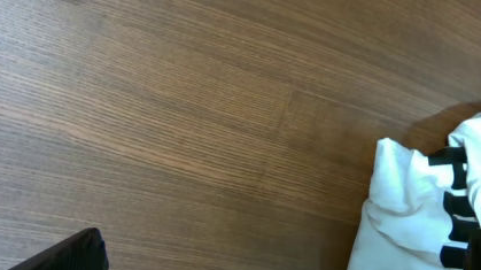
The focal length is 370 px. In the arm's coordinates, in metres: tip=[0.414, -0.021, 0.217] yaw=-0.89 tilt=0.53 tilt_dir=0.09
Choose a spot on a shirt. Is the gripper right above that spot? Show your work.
Shirt: at (414, 218)
Where the gripper would land: (203, 149)
Offset right in the image ≈ 0.178 m
Offset up in the image ≈ -0.061 m
Image right, in the arm's axes = (cos(yaw), sin(yaw)) = (cos(-0.89), sin(-0.89)) = (0.629, -0.777)
Image up, in the arm's axes = (-sin(yaw), cos(yaw)) = (0.777, 0.629)
Move = offset right × image right + offset up × image up = 0.178 × (0.629, -0.777) + (-0.061) × (0.777, 0.629) = (0.065, -0.177) m
Target = tip + move = (0.414, -0.021) + (0.065, -0.177) = (0.479, -0.198) m
Distance to move = √(0.065² + (-0.177)²) = 0.189 m
Lined up (within 0.02 m)? 0.189 ≥ 0.02, so no
